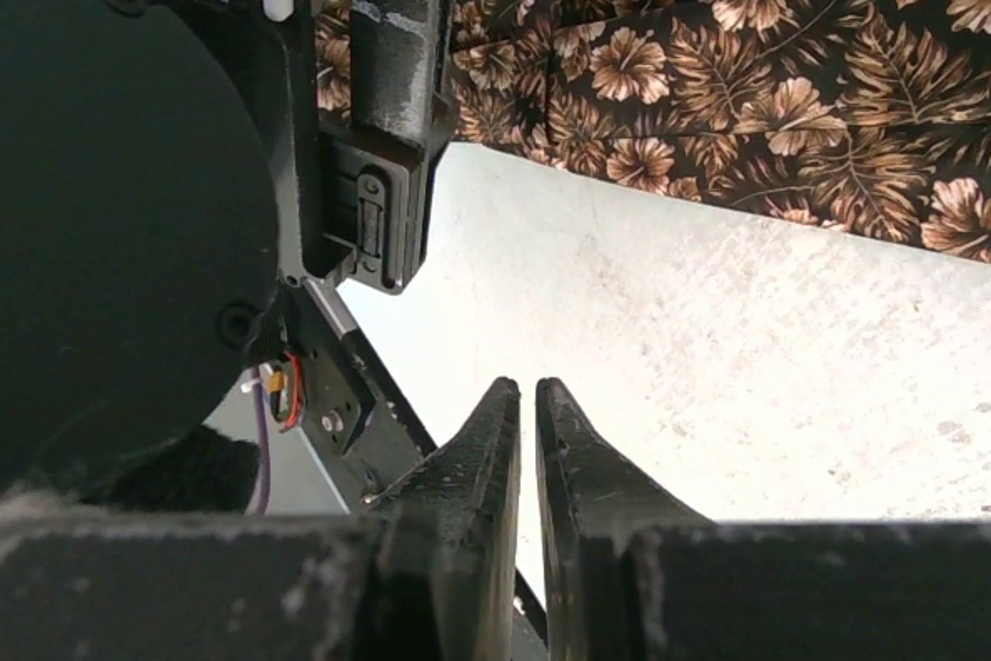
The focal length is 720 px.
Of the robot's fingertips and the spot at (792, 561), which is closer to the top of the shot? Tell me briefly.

The robot's fingertips are closer to the top edge than the spot at (792, 561).

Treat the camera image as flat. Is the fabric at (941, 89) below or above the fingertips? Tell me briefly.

The fabric at (941, 89) appears above the fingertips in the camera image.

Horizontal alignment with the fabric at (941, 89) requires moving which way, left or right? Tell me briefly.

It's right for the fabric at (941, 89).

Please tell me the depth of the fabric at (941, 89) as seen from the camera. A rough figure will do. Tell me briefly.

Roughly 156 mm.

